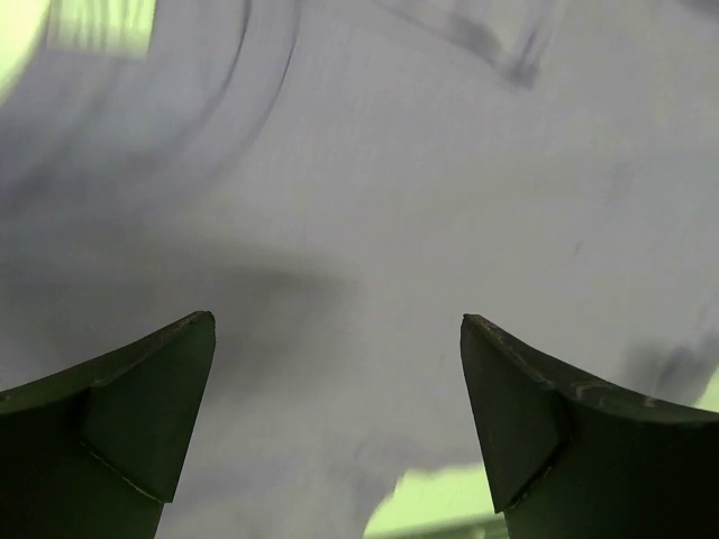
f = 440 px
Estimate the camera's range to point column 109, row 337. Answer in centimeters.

Roughly 20 centimeters

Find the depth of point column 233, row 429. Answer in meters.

Roughly 0.24 meters

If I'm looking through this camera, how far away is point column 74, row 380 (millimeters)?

Roughly 88 millimeters

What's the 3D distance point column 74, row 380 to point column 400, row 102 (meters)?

Roughly 0.18 meters

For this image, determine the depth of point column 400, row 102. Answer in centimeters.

Roughly 22 centimeters

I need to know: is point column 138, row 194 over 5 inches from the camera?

Yep

